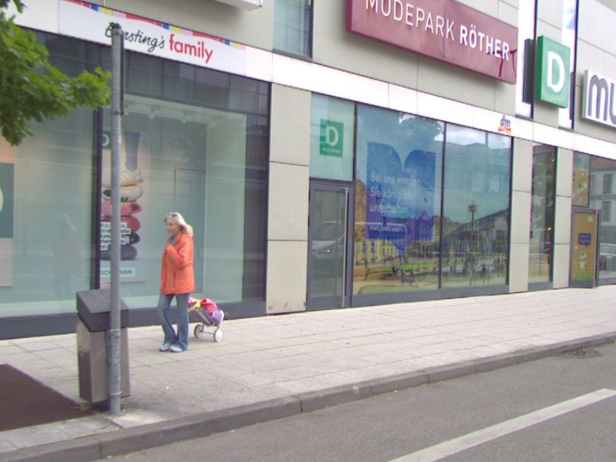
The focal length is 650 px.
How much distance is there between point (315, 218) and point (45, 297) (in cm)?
463

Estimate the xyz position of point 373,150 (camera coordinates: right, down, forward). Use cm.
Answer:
(122, -146, 1252)

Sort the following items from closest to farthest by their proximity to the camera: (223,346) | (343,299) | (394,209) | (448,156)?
(223,346), (343,299), (394,209), (448,156)

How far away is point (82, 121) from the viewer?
31.3 feet

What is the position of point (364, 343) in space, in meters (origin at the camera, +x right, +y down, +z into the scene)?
(0.72, 1.41, 8.58)

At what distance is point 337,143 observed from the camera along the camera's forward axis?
11.8 m

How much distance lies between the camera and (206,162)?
36.7 feet

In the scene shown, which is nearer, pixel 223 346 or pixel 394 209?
pixel 223 346

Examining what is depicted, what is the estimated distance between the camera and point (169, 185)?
1068 centimetres

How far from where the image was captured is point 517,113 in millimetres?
16088

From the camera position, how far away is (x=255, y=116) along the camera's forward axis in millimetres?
10571

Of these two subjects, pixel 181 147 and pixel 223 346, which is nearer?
pixel 223 346

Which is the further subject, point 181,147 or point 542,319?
point 542,319

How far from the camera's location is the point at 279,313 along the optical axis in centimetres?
1067

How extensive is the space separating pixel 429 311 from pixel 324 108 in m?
3.93

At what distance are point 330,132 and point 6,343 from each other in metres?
6.55

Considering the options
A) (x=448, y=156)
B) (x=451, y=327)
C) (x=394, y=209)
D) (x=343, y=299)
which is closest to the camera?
(x=451, y=327)

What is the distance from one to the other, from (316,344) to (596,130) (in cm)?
1415

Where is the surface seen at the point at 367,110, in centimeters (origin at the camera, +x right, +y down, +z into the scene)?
(108, -215, 1231)

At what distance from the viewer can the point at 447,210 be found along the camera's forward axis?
47.0 ft

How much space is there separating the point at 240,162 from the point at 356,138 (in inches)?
98.4

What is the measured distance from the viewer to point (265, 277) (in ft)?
34.5

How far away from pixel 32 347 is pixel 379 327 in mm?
5004
